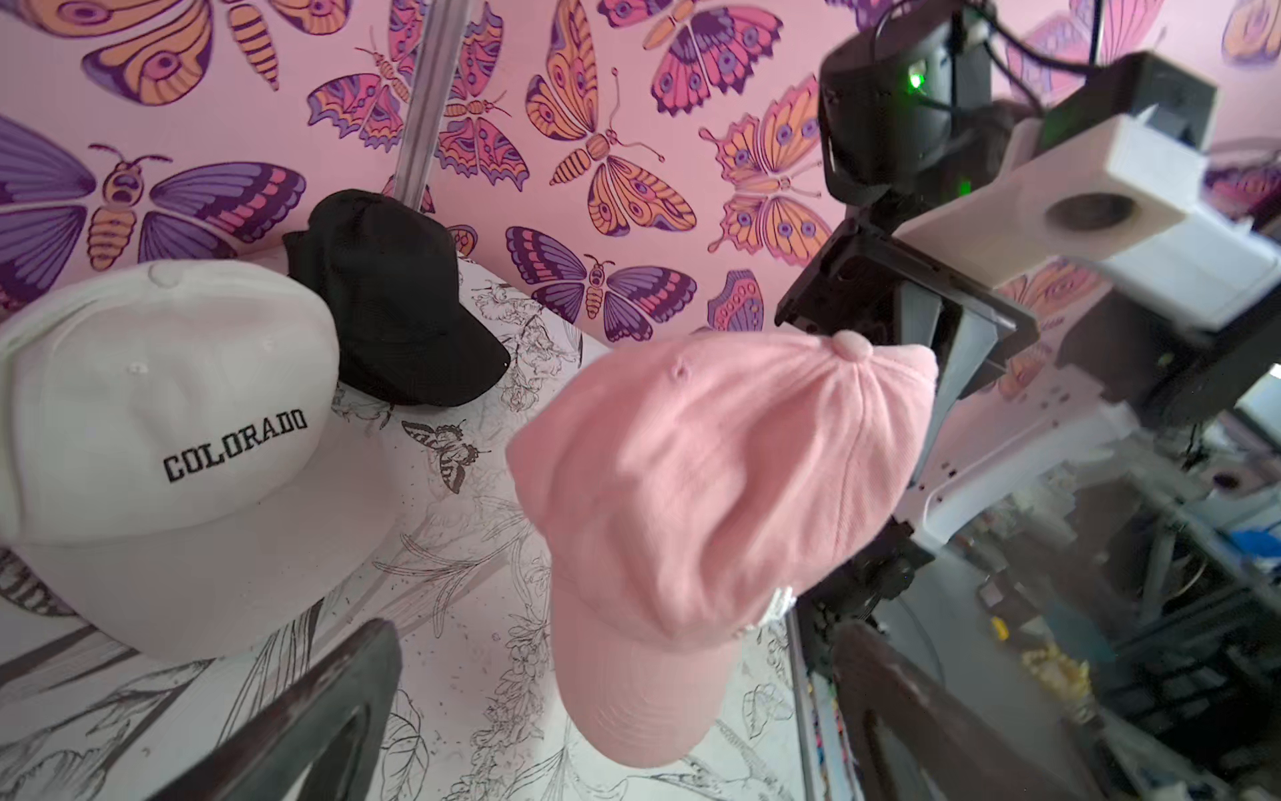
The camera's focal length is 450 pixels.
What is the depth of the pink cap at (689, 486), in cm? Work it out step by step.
Real span: about 11.7 cm
Endpoints: (569, 383), (808, 588)
Span in the image = sqrt((808 - 569)^2 + (588 - 383)^2) = 315 px
Depth = focal length * real span / span in the image = 450 * 11.7 / 315 = 16.7 cm
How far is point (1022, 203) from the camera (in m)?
0.16
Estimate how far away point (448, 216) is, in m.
0.77
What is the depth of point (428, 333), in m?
0.47
